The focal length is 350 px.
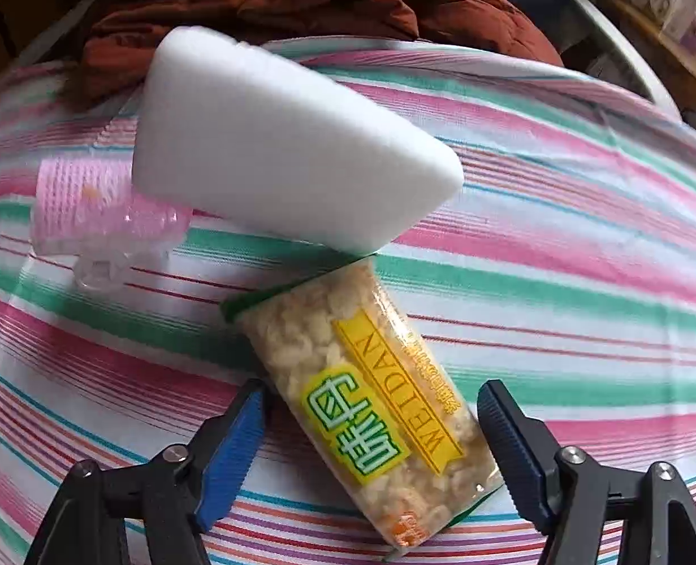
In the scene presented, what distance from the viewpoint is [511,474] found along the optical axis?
0.08 m

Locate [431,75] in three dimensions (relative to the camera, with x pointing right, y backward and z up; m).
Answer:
(0.054, -0.199, 0.140)

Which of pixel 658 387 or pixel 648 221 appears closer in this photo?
pixel 658 387

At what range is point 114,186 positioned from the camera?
0.312 ft

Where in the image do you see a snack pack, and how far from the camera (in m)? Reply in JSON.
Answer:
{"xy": [381, 403], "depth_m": 0.103}

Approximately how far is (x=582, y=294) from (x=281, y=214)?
0.14 metres

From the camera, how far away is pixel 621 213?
0.16 metres

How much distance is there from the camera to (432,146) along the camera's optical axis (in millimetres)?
95

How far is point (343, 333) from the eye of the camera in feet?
0.37

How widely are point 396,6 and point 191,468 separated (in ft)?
0.88

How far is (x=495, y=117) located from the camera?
0.19 metres

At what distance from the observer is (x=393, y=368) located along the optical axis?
0.11m

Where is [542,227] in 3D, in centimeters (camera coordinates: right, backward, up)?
(9.7, -15.4, 2.8)

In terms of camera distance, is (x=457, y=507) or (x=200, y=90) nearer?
(x=200, y=90)

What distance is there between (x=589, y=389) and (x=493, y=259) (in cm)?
7.5

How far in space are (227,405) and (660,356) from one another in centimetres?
21.1

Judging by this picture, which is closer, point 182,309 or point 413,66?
point 182,309

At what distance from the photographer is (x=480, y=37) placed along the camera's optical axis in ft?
0.95
